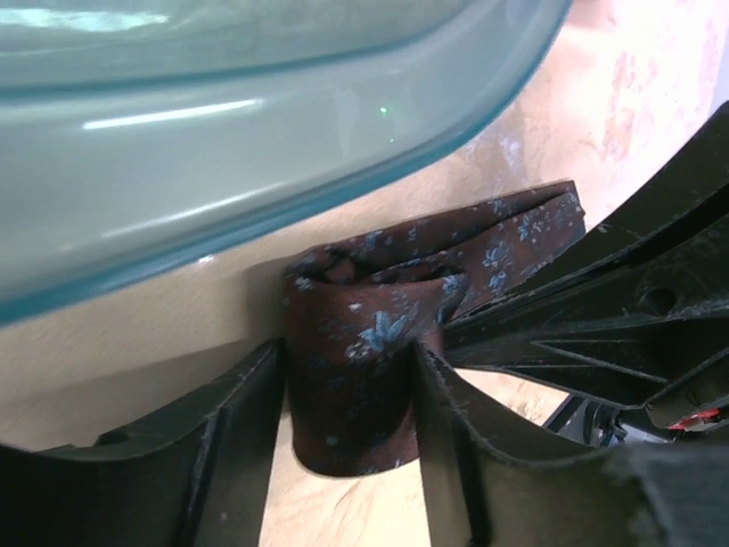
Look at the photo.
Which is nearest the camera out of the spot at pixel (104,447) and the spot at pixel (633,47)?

The spot at pixel (104,447).

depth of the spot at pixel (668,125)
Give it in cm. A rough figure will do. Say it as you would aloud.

Forty-six centimetres.

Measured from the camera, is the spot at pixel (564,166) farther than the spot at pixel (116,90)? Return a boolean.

True

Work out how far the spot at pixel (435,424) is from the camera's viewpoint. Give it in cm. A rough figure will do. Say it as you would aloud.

Ten centimetres.

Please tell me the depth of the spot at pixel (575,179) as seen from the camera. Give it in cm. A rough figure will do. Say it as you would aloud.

Thirty-one centimetres.

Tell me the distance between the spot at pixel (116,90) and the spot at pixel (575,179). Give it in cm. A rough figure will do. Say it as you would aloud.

Twenty-nine centimetres.

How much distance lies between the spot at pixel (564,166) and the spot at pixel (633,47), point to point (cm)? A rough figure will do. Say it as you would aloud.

Thirteen centimetres.

